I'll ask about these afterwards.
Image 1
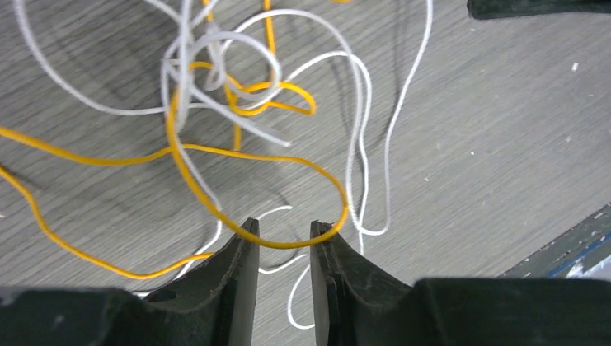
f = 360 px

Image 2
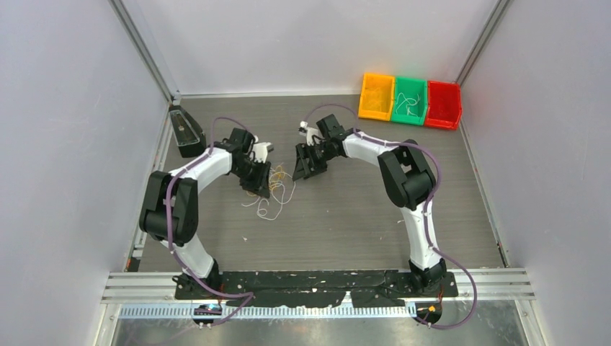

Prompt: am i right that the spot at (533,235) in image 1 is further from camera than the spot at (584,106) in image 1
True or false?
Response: true

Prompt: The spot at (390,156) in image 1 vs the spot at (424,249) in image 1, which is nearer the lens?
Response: spot at (390,156) in image 1

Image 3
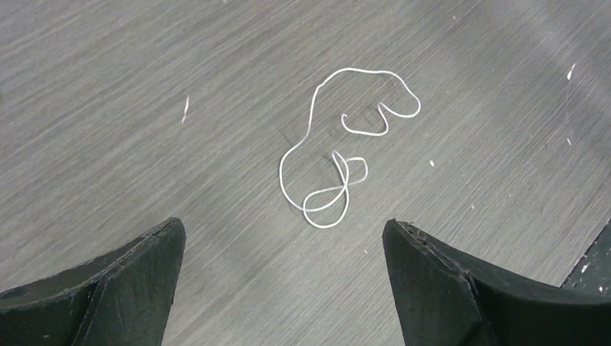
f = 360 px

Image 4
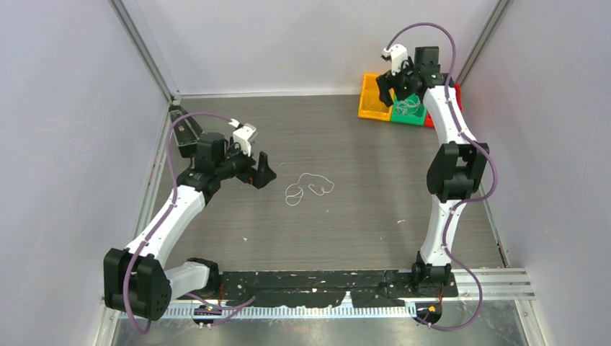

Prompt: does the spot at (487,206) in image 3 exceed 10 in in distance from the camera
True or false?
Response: true

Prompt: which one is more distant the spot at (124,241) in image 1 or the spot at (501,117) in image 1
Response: spot at (501,117) in image 1

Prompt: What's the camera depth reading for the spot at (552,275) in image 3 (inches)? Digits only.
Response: 14.8

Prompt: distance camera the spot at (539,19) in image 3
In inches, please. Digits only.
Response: 17.3

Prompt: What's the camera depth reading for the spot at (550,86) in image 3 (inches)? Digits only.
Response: 16.7

